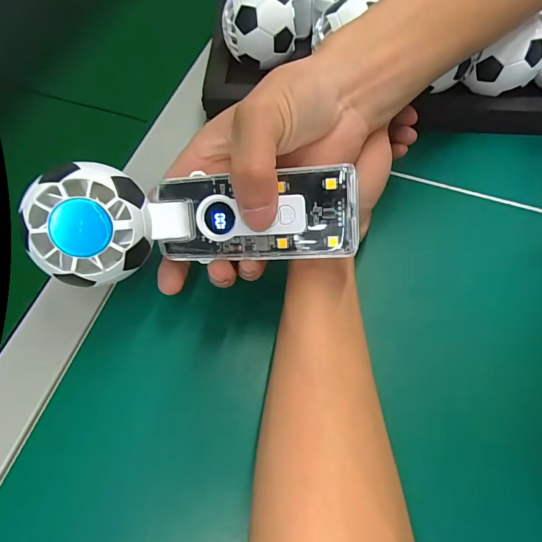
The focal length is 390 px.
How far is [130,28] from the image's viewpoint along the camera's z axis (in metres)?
1.44

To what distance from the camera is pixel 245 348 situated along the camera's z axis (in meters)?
0.24

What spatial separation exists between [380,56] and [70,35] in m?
1.54

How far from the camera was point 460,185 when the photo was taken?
1.027ft

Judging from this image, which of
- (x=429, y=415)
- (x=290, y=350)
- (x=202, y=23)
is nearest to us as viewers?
(x=290, y=350)

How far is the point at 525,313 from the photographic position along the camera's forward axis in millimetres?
291

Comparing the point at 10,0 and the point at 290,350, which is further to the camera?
the point at 10,0

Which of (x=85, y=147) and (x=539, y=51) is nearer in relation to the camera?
(x=539, y=51)

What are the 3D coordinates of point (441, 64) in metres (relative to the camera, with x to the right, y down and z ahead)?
(0.103, -0.125, 0.238)

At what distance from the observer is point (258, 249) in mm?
203

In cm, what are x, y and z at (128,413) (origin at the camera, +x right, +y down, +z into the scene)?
(-8.1, 8.1, 22.5)

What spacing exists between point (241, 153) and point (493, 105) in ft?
0.87

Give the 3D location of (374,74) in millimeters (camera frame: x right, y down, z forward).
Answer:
(56, -106, 212)

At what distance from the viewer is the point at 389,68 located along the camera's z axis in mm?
215

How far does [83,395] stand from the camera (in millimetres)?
226

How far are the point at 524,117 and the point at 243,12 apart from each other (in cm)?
24.6

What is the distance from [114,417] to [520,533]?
231mm

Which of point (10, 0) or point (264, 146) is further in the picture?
point (10, 0)

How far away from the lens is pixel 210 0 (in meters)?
1.42

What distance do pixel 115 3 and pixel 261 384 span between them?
1542 millimetres

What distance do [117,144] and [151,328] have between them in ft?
5.33

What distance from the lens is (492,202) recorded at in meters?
0.31

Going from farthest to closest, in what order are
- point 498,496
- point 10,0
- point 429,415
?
point 10,0 > point 429,415 > point 498,496
